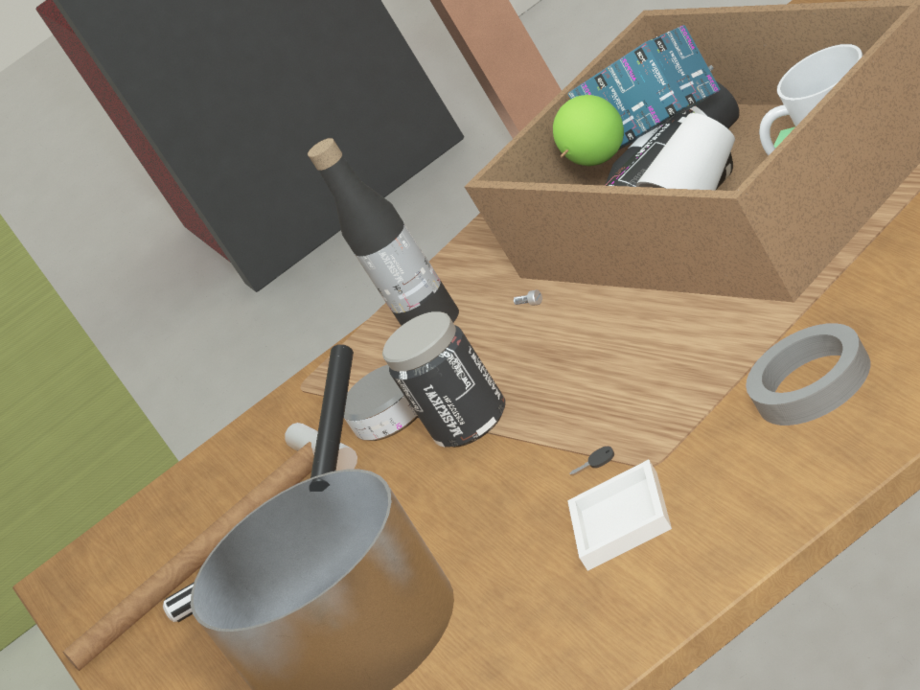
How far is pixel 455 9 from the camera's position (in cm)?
438.1

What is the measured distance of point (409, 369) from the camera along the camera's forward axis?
2384 mm

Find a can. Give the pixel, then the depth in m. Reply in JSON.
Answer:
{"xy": [378, 406], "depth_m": 2.501}

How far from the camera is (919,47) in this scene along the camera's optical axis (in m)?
2.402

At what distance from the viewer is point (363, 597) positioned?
83.81 inches

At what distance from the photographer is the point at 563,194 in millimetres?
2473

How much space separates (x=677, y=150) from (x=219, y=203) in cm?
239.5

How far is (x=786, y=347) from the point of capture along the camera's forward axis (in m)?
2.231

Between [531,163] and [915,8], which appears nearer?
[915,8]

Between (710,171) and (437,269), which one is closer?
(710,171)

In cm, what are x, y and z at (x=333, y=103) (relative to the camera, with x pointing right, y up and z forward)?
(-23.6, 44.9, 476.8)

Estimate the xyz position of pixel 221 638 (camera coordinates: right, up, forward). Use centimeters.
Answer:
(-20.0, -24.7, 215.8)

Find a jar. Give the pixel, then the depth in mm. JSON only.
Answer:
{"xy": [444, 379], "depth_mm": 2385}

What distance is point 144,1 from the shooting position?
4577 millimetres

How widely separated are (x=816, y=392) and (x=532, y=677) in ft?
1.116

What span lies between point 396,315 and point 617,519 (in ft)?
1.724

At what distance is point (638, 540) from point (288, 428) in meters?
0.551

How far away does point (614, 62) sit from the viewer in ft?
8.409

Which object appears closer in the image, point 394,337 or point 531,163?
point 394,337
